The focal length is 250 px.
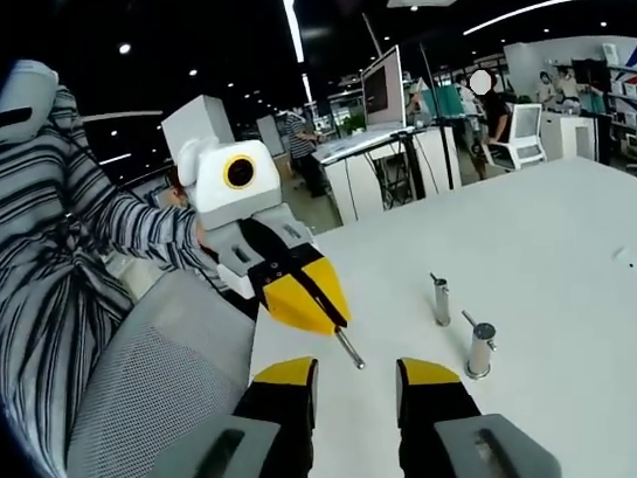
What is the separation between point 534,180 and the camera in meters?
0.466

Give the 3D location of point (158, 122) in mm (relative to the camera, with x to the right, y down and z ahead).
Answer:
(-2847, -2050, 3292)

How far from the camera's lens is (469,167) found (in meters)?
2.356

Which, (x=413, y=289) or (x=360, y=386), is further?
(x=413, y=289)

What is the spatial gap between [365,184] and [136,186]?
4.430 meters

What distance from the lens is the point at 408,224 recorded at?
1.613ft

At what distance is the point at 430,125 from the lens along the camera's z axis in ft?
5.925

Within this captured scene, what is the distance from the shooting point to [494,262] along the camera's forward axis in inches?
11.69

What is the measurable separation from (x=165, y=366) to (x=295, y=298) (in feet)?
0.770

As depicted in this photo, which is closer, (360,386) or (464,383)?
(464,383)

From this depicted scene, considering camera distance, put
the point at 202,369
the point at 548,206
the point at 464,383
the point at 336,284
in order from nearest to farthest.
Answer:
the point at 336,284 → the point at 464,383 → the point at 202,369 → the point at 548,206

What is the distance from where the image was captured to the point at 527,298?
0.709 feet

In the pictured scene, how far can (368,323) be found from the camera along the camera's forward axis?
0.983ft

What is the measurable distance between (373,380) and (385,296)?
13.5 cm

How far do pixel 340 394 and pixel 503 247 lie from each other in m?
0.329

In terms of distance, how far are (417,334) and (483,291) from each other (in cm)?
10.8

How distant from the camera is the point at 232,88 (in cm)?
362.4

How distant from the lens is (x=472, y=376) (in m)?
0.174

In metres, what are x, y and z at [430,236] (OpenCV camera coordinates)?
(0.206, -0.006, 0.424)

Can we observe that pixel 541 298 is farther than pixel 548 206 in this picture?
No

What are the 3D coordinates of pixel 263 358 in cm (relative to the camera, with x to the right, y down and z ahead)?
(-7.8, 16.1, 30.4)

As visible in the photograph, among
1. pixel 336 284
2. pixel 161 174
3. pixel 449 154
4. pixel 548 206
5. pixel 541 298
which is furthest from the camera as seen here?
pixel 161 174

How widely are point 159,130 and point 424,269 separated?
4.841 metres
